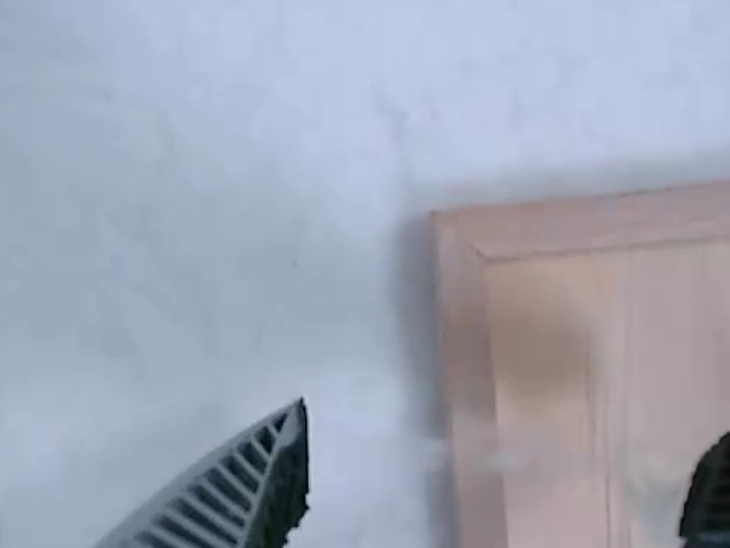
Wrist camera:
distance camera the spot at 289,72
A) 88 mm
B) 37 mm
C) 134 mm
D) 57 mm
C) 134 mm
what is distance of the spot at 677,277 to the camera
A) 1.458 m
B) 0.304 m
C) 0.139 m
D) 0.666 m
C) 0.139 m
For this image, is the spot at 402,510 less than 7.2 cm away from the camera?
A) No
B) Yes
A) No
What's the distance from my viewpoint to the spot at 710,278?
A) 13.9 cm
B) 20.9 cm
A) 13.9 cm
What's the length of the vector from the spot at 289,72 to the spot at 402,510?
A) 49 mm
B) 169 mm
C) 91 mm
C) 91 mm
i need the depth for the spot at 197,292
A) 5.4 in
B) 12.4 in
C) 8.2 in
A) 5.4 in
